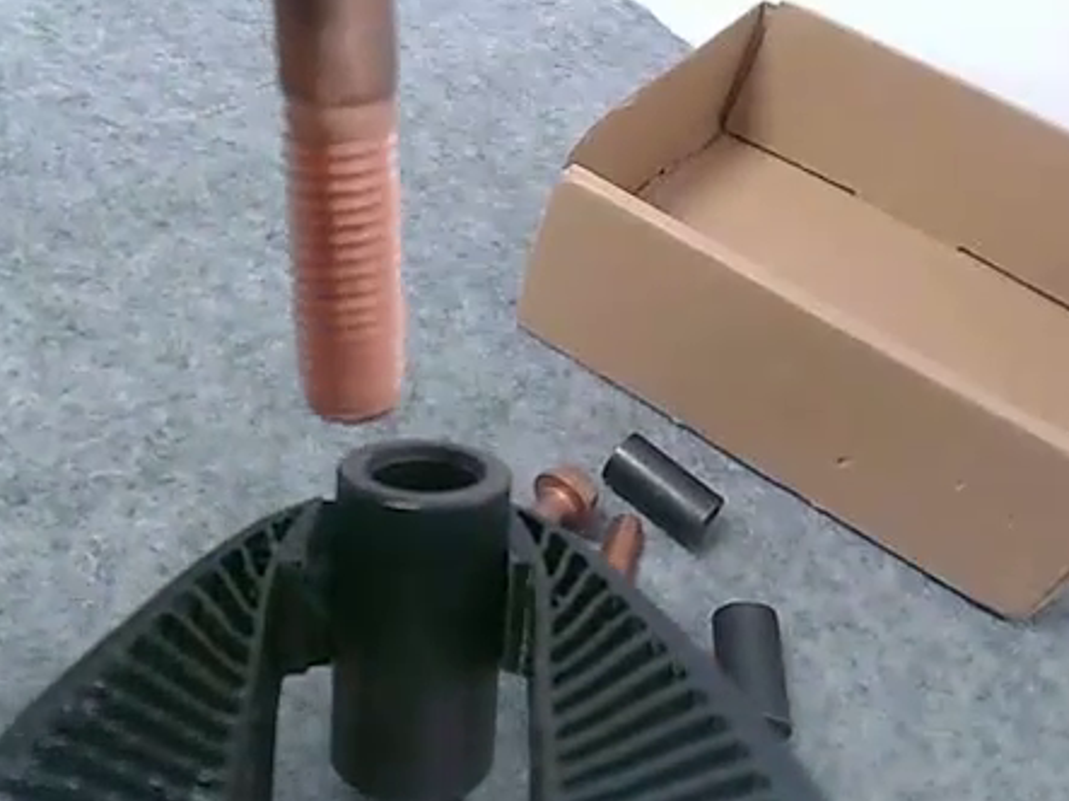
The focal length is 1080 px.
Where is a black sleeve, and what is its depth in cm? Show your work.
Position in the image: (416, 630)
Opposite edges: (325, 634), (508, 631)
Apparent size = √((508 - 325)² + (634 - 631)²) = 183 px
Actual size ≈ 2.1 cm
Distance from the camera = focal length × actual size / apparent size = 1080 × 2.1 / 183 = 12.4 cm
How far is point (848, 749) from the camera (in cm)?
29.4
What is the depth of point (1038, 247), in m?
0.449
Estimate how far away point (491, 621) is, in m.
0.124
